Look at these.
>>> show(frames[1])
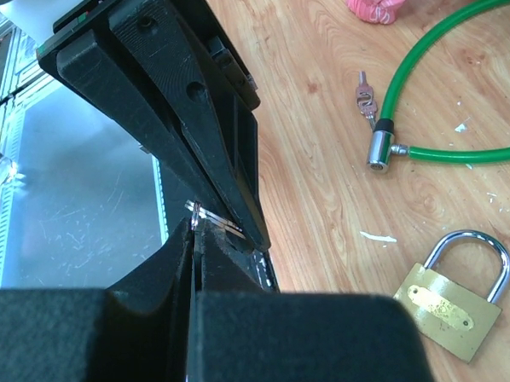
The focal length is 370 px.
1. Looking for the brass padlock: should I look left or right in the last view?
Right
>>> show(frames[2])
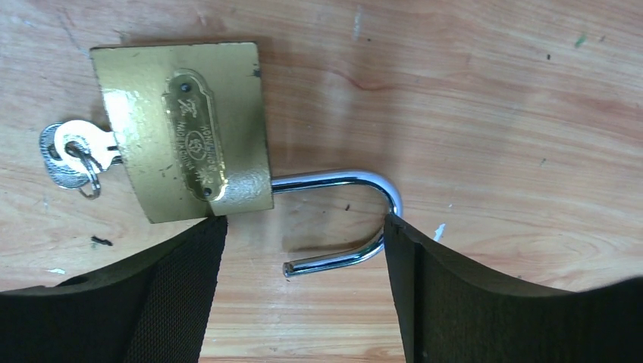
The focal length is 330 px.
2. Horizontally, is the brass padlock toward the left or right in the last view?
Left
